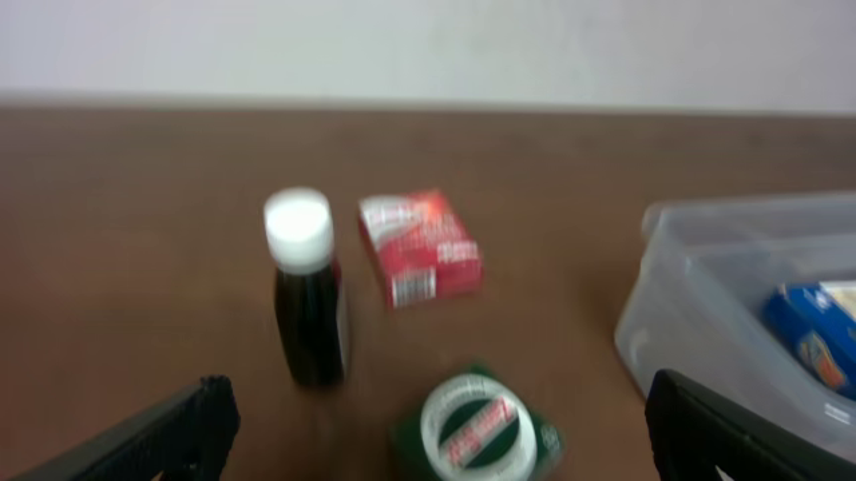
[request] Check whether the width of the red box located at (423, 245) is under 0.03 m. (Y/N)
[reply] N.
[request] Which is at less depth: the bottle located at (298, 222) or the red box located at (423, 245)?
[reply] The bottle.
